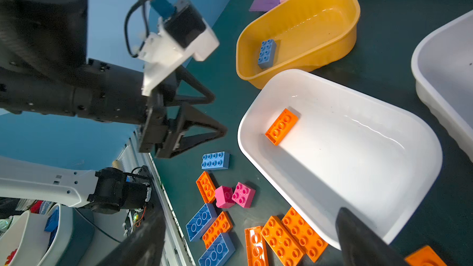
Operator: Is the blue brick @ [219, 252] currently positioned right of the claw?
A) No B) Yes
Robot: A)
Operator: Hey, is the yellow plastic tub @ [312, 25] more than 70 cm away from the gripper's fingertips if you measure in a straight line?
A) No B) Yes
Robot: A)
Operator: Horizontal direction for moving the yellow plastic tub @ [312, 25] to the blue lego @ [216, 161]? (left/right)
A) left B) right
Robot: A)
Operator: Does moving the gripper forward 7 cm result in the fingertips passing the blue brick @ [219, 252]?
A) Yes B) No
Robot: B)
